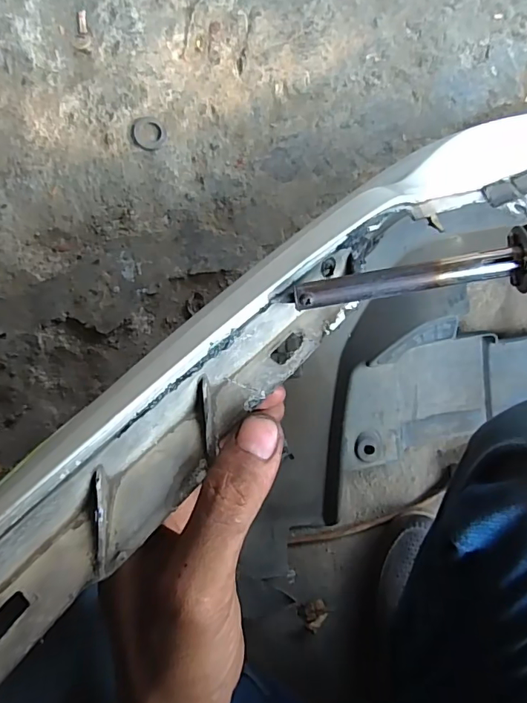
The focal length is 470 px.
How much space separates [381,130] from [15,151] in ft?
1.627

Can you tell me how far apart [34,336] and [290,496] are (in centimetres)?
39.8

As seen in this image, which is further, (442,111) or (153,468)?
(442,111)

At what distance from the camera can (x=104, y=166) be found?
2.125ft

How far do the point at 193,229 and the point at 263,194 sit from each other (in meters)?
0.105

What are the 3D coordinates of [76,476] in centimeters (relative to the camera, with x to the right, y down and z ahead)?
(-6.5, 4.4, 16.6)

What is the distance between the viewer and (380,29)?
658 millimetres

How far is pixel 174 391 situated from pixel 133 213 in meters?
0.515

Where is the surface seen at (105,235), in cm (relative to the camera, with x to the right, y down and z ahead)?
(-21.1, -15.4, 63.4)

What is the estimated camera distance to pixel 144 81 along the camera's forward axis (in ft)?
2.117

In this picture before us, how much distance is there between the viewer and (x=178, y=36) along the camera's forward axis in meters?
0.661

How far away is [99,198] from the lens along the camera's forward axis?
648 millimetres

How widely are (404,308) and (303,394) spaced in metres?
0.172

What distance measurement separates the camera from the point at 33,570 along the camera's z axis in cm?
16.3

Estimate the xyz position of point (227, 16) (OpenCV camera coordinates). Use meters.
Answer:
(-0.050, -0.467, 0.662)

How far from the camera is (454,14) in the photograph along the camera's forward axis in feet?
2.163

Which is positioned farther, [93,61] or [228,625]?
[93,61]

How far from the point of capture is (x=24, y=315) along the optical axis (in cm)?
61.9

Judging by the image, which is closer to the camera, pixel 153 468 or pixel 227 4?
pixel 153 468

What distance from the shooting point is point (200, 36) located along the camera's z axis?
2.176 ft

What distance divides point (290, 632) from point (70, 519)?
543mm
